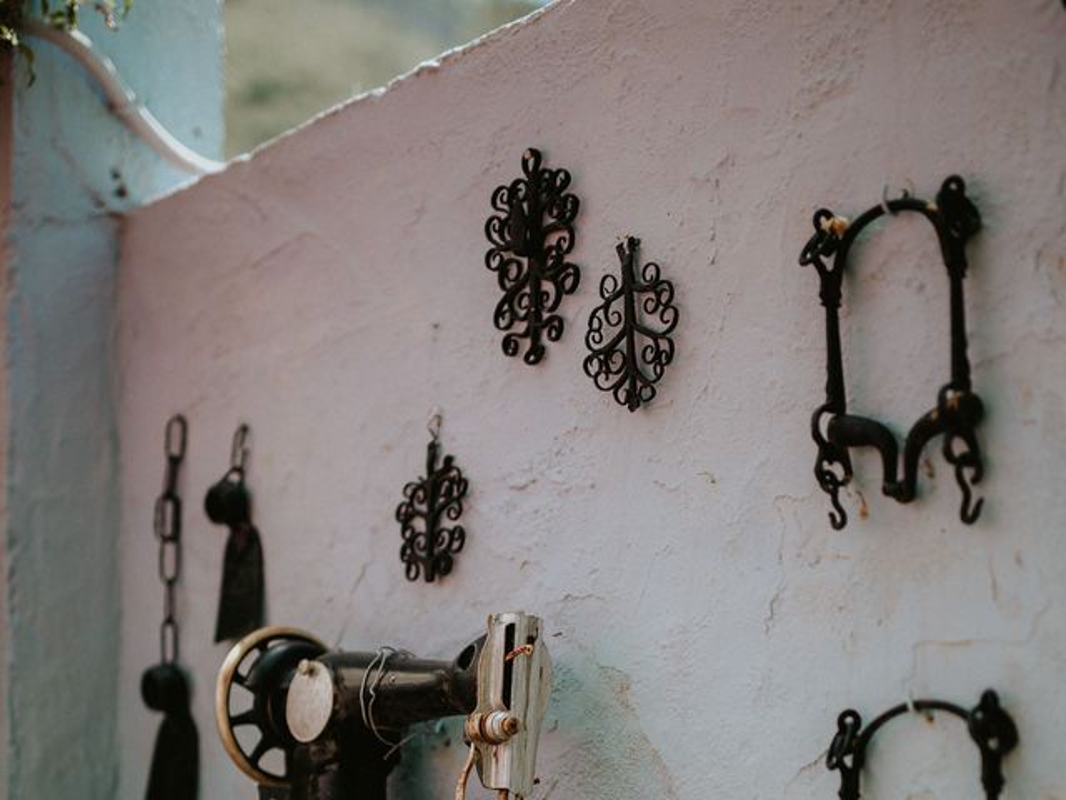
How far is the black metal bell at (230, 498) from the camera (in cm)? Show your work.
Edges: (234, 468), (234, 528)
Physical size ~ 13.7 cm
Apparent size = 528 - 468 = 60 px
Focal length ~ 1270 px
Distance from the camera = focal length * physical size / apparent size = 1270 * 13.7 / 60 = 290.0 cm
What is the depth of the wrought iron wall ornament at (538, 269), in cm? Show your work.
Edges: (530, 148), (534, 365)
Physical size ~ 39.1 cm
Apparent size = sqrt((534 - 530)**2 + (365 - 148)**2) = 217 px
Distance from the camera = focal length * physical size / apparent size = 1270 * 39.1 / 217 = 228.8 cm
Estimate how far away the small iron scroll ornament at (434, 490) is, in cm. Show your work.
Edges: (438, 413), (427, 583)
Physical size ~ 32.6 cm
Apparent size = sqrt((438 - 427)**2 + (583 - 413)**2) = 170 px
Distance from the camera = focal length * physical size / apparent size = 1270 * 32.6 / 170 = 243.5 cm
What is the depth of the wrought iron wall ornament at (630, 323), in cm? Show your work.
Edges: (639, 239), (593, 385)
Physical size ~ 25.2 cm
Apparent size = sqrt((639 - 593)**2 + (385 - 239)**2) = 153 px
Distance from the camera = focal length * physical size / apparent size = 1270 * 25.2 / 153 = 209.2 cm
